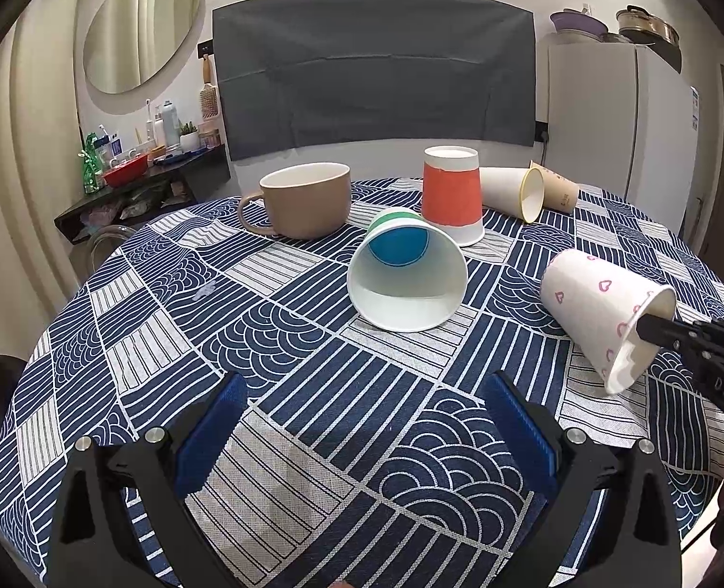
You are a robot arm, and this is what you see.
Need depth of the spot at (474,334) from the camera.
19.0cm.
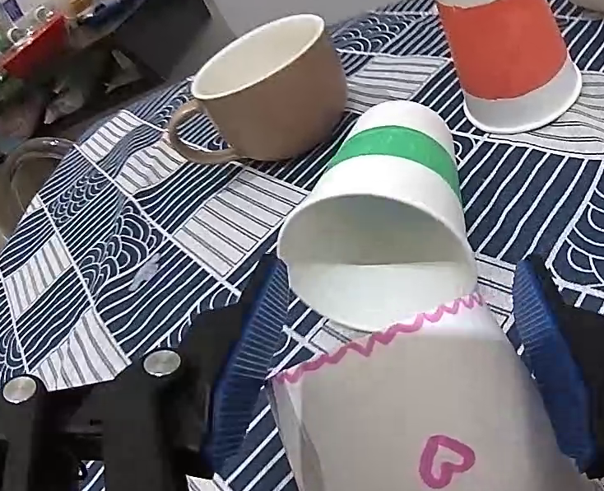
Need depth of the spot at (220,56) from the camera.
34.8cm.
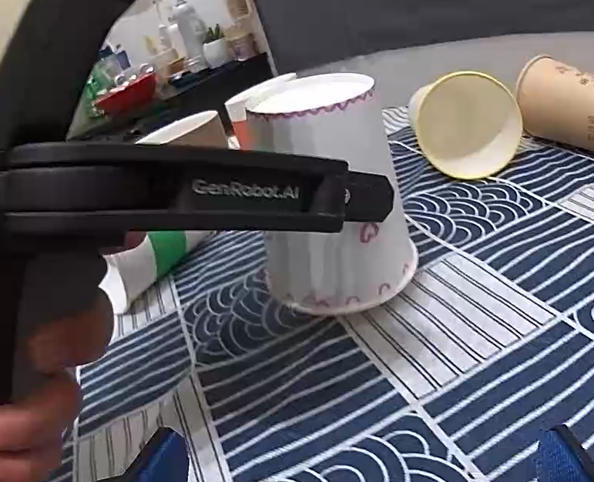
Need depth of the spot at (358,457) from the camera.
15.1cm.
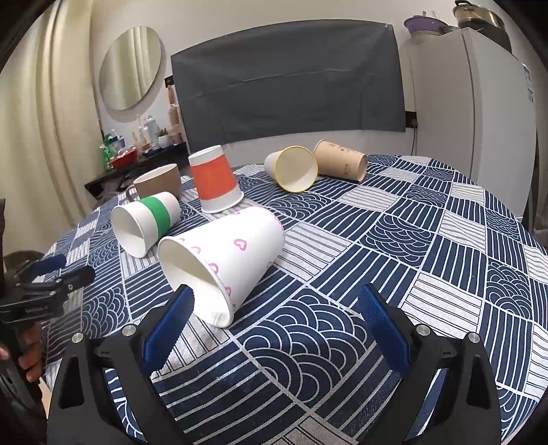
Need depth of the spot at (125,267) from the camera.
22.6cm.
